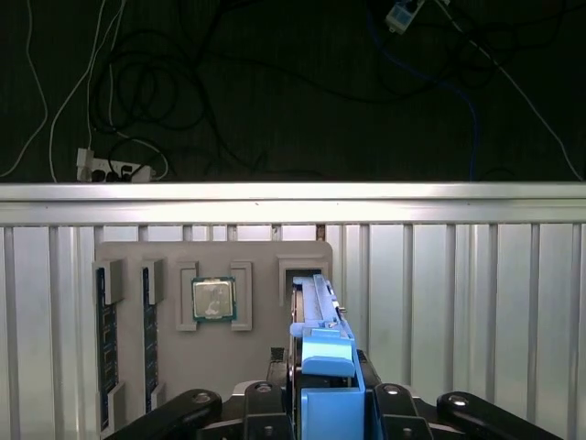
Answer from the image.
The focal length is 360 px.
Quick one: depth of the square silver processor chip (centimetres)? Just the number. If something is missing from the image, reply "none". Answer: 31
Can you see a ribbed aluminium table? True or false? Answer: True.
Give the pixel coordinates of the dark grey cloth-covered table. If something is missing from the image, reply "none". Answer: none
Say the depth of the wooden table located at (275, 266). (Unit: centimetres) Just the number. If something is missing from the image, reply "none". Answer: none
depth check: point (416, 23) vs the pale grey plastic tray located at (184, 258), which is farther
If something is missing from the image, reply "none". Answer: point (416, 23)
In the actual world, point (154, 230) is how far from point (43, 262) (centimetres)? Just the number. Answer: 10
